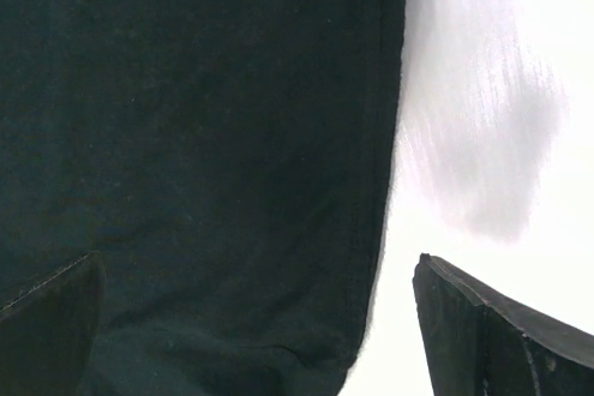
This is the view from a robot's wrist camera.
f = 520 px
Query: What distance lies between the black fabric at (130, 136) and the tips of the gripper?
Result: 72 millimetres.
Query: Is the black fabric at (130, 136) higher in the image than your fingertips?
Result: Yes.
